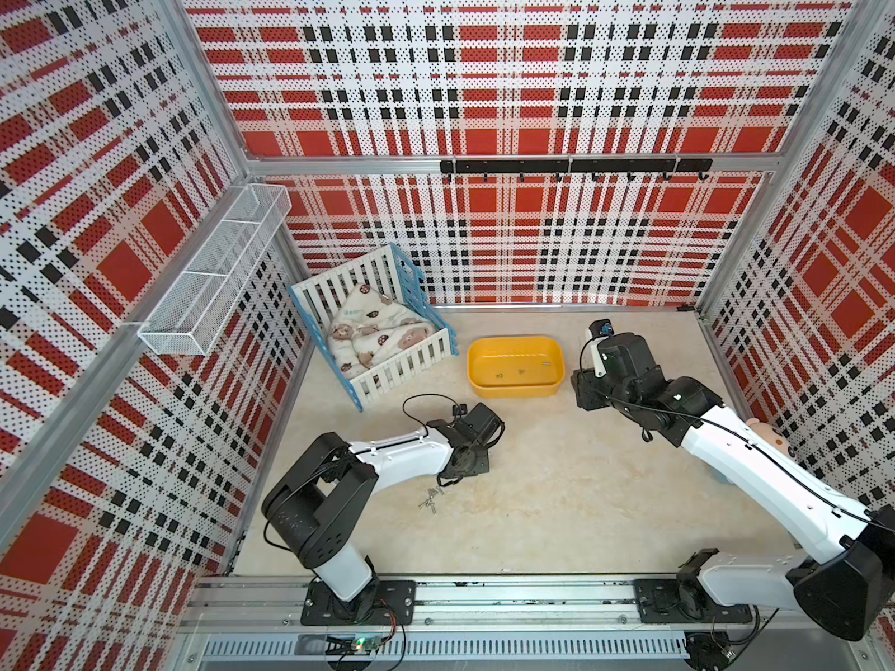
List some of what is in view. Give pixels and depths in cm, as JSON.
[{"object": "yellow plastic storage box", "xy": [499, 367], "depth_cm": 108.9}, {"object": "white patterned blanket", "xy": [366, 326], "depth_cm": 116.7}]
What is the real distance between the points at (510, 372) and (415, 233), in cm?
45.1
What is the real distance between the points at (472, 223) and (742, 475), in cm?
83.6
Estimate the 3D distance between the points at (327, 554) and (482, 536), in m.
0.423
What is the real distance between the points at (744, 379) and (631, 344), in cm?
71.7
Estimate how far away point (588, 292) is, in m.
1.270
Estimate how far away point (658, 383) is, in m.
0.578
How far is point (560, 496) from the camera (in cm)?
87.8
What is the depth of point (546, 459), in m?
0.936
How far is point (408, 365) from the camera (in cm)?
103.8
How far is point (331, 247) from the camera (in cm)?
112.8
